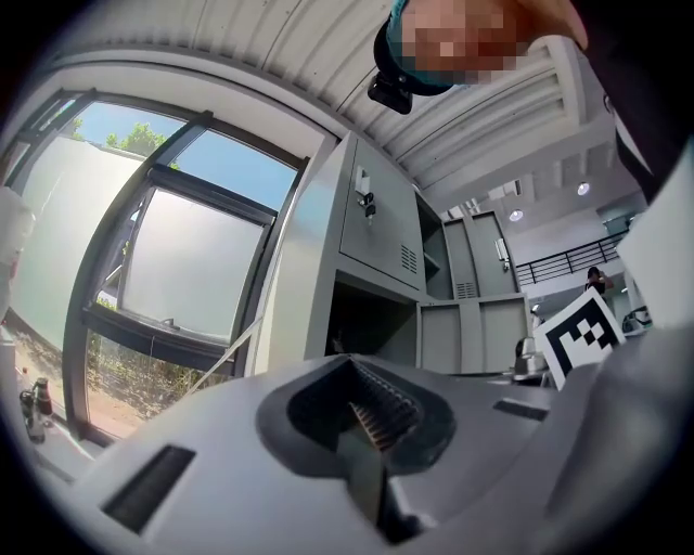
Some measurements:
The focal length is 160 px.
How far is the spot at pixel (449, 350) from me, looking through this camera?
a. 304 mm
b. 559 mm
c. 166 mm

a. 304 mm

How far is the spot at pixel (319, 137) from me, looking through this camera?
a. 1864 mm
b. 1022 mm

b. 1022 mm

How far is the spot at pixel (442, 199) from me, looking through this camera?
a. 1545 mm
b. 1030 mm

a. 1545 mm

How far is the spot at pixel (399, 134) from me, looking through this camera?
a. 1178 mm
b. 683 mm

a. 1178 mm

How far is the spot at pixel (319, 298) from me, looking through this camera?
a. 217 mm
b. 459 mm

a. 217 mm

